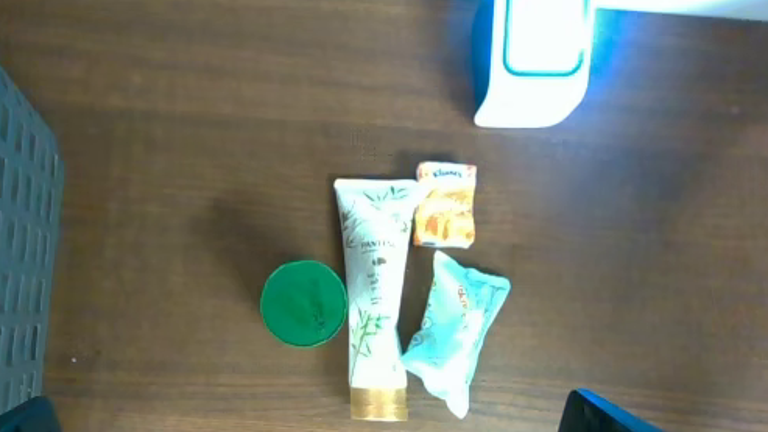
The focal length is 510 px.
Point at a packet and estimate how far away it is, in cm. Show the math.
Position in the image: (466, 297)
Edges: (430, 391), (472, 271)
Span in pixels = √((472 − 430)² + (391 − 271)²) = 127 px
Physical span ≈ 11.3 cm
Distance = focal length × physical span ÷ span in pixels = 510 × 11.3 ÷ 127 = 45.4 cm
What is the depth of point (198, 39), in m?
0.498
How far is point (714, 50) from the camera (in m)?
0.528
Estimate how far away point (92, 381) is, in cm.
44.2
